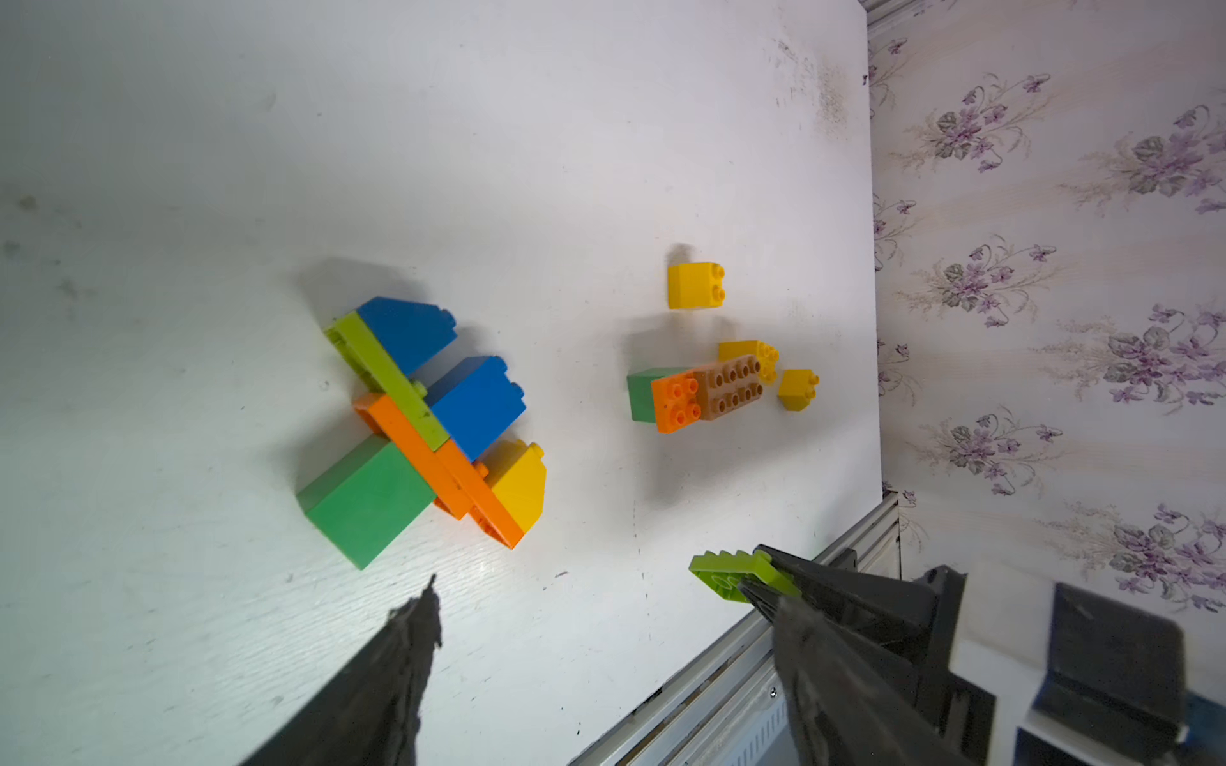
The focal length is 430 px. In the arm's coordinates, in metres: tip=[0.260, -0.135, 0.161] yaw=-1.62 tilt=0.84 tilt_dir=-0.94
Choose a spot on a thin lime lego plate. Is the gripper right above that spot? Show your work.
Thin lime lego plate: at (726, 576)
Going straight down, the gripper lands at: (422, 507)
Offset right in the image: about 0.160 m
Offset up in the image: about -0.057 m
Image right, in the arm's axes = (cos(yaw), sin(yaw)) = (cos(-1.62), sin(-1.62)) = (-0.049, -0.999)
Image up, in the arm's axes = (-sin(yaw), cos(yaw)) = (0.999, -0.049)
Move = offset right * image right + offset up * image up = 0.160 * (-0.049, -0.999) + (-0.057) * (0.999, -0.049) = (-0.065, -0.157) m
New position = tip + move = (0.260, -0.135) + (-0.065, -0.157) = (0.195, -0.292) m
Length of the move = sqrt((-0.065)^2 + (-0.157)^2) = 0.170 m
Lined up (within 0.02 m)? 0.170 >= 0.02, so no
